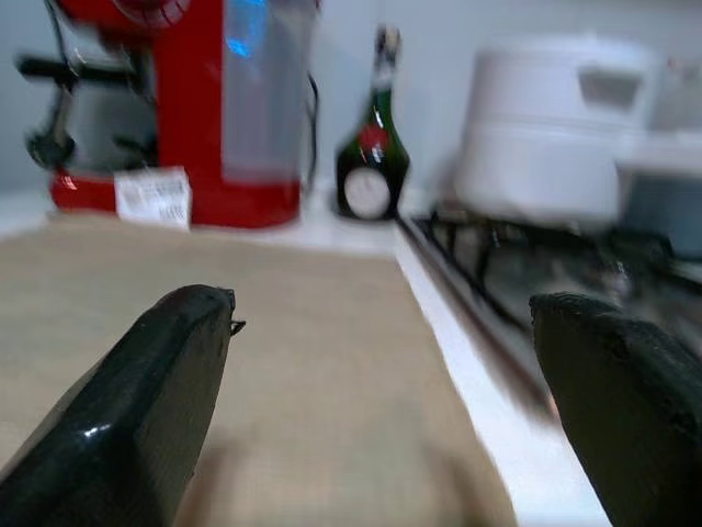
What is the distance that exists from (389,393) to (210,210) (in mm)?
323

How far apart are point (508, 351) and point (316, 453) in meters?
0.127

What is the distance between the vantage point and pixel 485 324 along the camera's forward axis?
10.75 inches

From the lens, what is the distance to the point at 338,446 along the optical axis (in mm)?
164

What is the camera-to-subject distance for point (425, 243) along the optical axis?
47.3cm

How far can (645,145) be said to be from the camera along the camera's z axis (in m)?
0.418

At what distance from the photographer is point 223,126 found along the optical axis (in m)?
0.435

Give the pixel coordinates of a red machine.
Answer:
(196, 99)

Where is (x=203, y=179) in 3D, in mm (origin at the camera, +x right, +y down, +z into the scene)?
(-149, -81, 449)

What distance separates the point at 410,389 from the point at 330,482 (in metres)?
0.071

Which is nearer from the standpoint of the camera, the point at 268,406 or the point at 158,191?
the point at 268,406

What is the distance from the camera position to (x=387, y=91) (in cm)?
56.0

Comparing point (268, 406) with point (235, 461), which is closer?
point (235, 461)

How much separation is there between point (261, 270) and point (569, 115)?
1.056 feet

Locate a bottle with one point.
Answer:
(374, 155)

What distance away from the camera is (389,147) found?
0.559 metres

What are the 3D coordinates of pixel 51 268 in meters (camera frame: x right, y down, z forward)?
(-0.200, 0.006, 0.296)

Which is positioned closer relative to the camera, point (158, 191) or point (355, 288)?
point (355, 288)

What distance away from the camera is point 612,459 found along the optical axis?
2.88 inches
